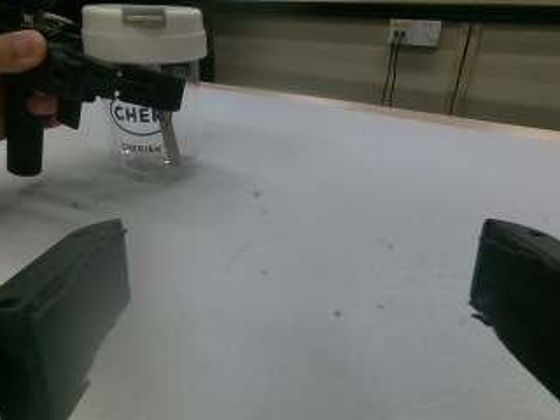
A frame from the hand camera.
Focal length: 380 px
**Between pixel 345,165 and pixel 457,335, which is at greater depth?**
pixel 345,165

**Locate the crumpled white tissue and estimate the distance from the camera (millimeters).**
no crumpled white tissue in view

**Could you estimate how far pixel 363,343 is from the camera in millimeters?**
169

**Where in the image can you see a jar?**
153,149

